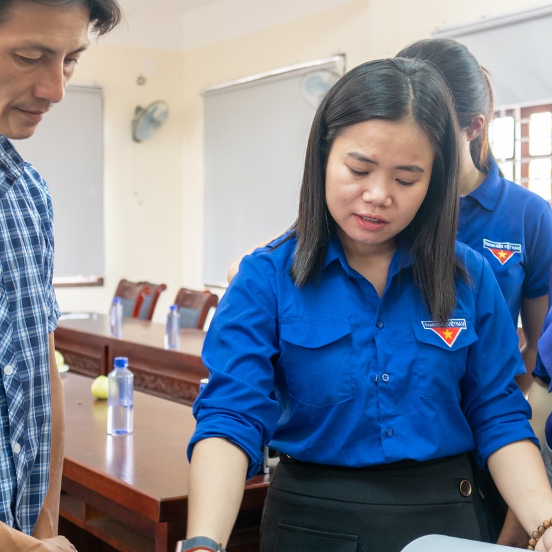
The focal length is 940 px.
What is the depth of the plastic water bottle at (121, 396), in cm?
254.3
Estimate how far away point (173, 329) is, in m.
4.72
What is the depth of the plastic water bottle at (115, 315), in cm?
521.5
